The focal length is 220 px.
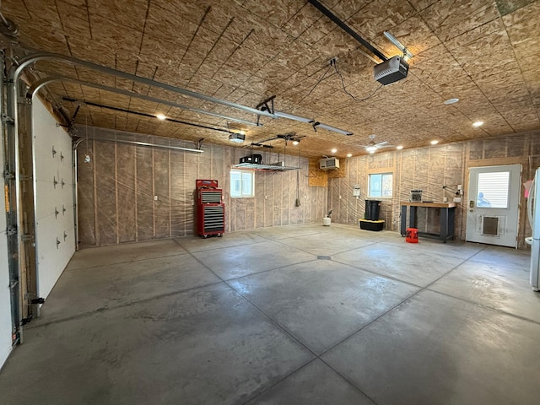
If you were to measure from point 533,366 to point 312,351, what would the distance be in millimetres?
1634

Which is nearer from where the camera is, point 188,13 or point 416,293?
point 188,13

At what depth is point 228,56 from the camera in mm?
2443

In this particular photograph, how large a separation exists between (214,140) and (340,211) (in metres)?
5.95

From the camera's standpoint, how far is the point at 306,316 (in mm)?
2307

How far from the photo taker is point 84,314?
2336mm

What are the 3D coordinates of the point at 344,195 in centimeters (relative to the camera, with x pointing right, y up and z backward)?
(312, 30, -920)

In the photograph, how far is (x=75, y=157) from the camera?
477 centimetres

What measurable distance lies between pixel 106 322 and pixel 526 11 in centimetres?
460

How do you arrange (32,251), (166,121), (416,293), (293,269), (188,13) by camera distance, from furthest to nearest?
(166,121) → (293,269) → (416,293) → (32,251) → (188,13)

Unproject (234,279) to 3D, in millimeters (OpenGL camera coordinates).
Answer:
(-535, -1151, -3279)

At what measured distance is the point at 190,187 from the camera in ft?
20.9

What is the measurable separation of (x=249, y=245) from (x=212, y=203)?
1793mm

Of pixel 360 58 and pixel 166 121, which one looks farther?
pixel 166 121

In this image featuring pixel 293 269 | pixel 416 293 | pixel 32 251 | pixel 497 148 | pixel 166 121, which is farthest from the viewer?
pixel 497 148

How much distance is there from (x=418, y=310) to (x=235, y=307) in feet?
6.63

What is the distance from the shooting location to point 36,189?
2.43 meters

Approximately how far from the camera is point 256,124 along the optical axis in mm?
4266

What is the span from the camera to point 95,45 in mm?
2260

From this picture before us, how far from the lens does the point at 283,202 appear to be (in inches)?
339

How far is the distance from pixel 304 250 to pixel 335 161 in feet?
15.8

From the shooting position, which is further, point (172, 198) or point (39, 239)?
point (172, 198)

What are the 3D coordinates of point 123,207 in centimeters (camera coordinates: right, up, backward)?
(-363, -14, -545)
